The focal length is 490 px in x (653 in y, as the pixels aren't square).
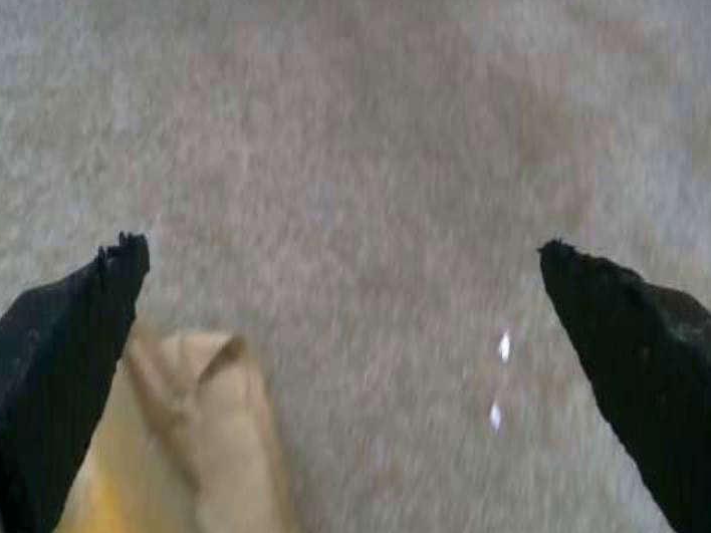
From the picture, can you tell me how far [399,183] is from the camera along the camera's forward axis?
0.313 meters

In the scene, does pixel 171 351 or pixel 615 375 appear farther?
pixel 171 351

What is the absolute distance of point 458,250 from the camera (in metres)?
0.302

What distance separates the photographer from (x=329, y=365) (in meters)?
0.243

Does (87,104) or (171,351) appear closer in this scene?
(171,351)

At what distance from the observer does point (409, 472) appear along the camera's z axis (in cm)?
23.3

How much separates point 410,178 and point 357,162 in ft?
0.116

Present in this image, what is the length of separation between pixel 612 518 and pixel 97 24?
36.4 cm

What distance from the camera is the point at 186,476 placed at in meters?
0.192

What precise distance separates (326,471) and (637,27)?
1.517 feet

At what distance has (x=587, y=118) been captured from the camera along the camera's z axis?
15.90 inches

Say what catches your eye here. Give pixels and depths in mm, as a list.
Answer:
- carpet (347, 93): 337 mm
- tan paper scrap (200, 455): 197 mm

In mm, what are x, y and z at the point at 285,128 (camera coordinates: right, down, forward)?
(-44, -65, 306)

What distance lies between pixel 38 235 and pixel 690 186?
44.8cm

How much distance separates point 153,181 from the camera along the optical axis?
10.25 inches

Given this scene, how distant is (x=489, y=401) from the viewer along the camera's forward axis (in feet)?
0.861

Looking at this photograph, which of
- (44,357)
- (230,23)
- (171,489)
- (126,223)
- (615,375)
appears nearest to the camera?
(44,357)

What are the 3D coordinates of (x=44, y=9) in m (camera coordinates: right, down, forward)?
(-0.200, -0.125, 0.294)
